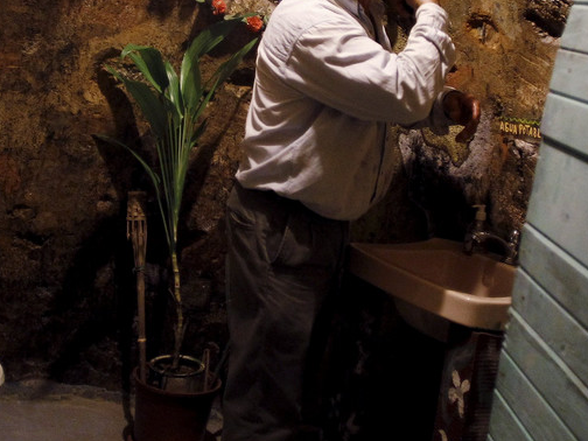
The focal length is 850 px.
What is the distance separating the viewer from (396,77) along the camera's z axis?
8.03 feet

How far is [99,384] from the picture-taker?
4.05 meters

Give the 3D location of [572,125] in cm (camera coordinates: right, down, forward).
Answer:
(45, -15, 141)

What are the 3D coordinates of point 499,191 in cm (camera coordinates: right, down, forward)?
(78, -11, 335)

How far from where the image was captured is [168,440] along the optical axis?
3.56 metres

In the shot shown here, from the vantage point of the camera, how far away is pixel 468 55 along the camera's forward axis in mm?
3449

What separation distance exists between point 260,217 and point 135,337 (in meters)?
1.58

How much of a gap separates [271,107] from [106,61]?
1337mm

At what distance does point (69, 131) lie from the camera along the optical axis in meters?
3.74

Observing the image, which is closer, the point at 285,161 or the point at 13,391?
the point at 285,161

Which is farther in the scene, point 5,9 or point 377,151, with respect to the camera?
point 5,9

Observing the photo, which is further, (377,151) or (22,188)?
(22,188)

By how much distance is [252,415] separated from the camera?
2.71 metres

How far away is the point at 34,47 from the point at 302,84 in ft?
5.35

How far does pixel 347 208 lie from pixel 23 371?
203 centimetres

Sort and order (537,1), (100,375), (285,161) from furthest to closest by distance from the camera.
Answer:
(100,375)
(537,1)
(285,161)

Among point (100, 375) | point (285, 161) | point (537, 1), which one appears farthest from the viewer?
point (100, 375)

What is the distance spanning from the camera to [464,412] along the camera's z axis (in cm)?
256

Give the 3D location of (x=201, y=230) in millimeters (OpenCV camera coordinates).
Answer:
(-429, 44, 3893)

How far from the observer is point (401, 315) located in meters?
3.10

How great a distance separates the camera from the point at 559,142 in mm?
1455

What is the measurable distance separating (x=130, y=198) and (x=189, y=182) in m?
0.29

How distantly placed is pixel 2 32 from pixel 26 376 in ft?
5.23
